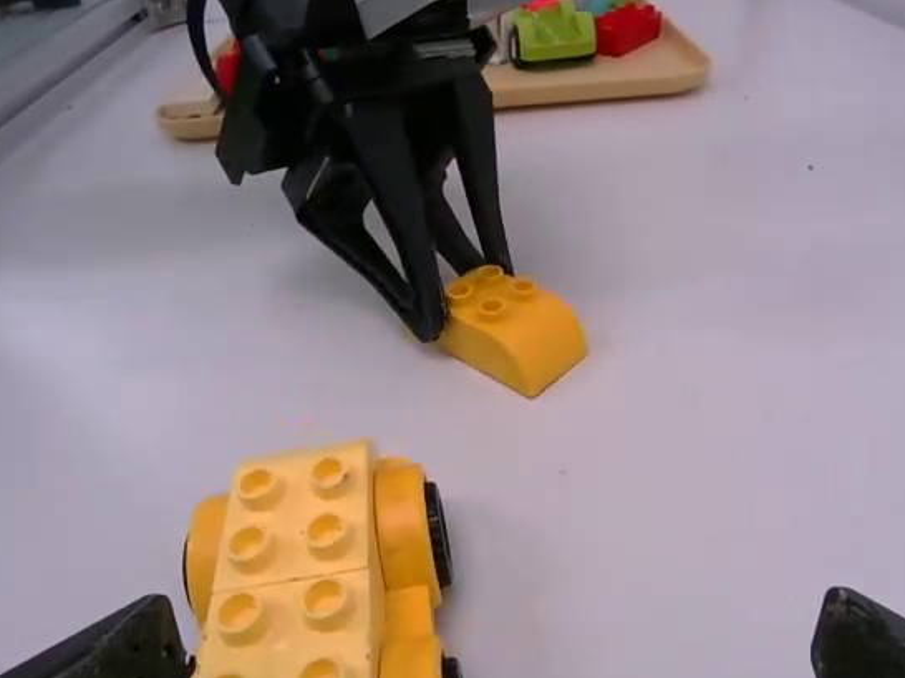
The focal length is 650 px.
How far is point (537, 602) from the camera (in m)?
0.166
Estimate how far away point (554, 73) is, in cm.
46.1
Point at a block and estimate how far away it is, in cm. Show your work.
Position in the image: (512, 329)
Edges: (447, 293), (576, 364)
Size in the image = sqrt((576 - 447)**2 + (364 - 293)**2) = 147 px
Real size ~ 5.2 cm
Distance from the camera = focal length * real size / size in the image = 650 * 5.2 / 147 = 23.0 cm
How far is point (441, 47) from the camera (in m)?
0.233
